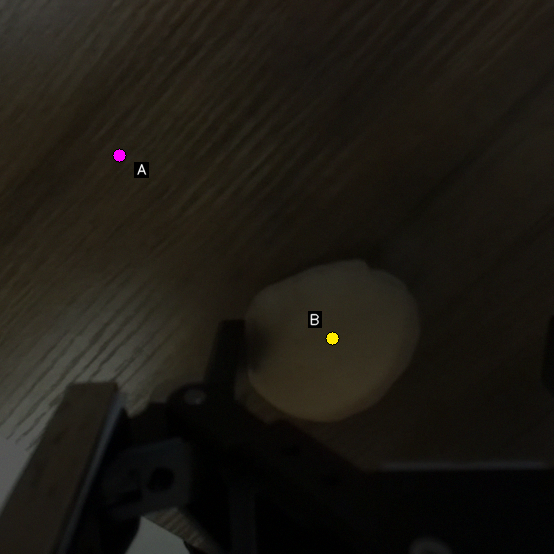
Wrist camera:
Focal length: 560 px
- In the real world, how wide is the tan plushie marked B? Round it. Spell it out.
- Five centimetres.
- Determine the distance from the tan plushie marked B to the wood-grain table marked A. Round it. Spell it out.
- Eight centimetres.
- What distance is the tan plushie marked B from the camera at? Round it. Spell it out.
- Fifteen centimetres.
